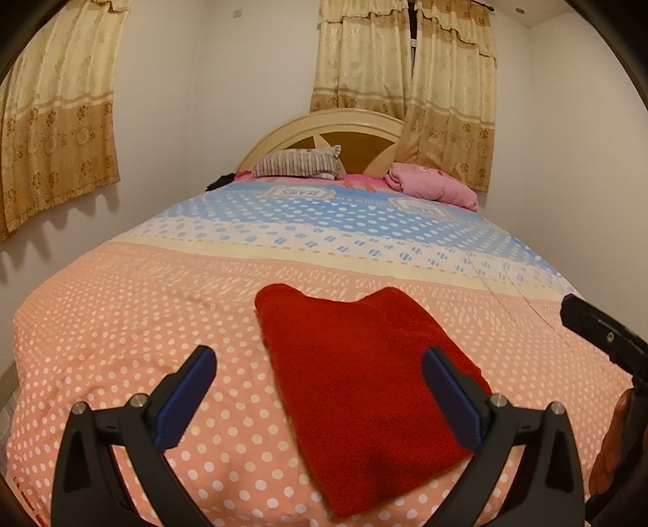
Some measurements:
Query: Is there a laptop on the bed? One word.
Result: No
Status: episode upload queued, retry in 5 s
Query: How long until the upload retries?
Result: The upload retries in 5 s.
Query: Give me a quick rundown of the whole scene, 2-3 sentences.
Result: It's a bedroom with plain white walls and patterned cream and tan curtains. A bed with a patterned spread takes up most of the view, with pillows by the headboard and a folded red cloth near the front. Black gripper jaws with blue pads reach in from the bottom.
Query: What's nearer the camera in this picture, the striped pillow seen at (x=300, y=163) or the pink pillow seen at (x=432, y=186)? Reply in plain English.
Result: The closer one is the pink pillow.
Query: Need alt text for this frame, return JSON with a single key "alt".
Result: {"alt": "Wrist-camera view of a bed with a folded red cloth lying between two open gripper jaws"}
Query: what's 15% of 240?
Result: It's 36
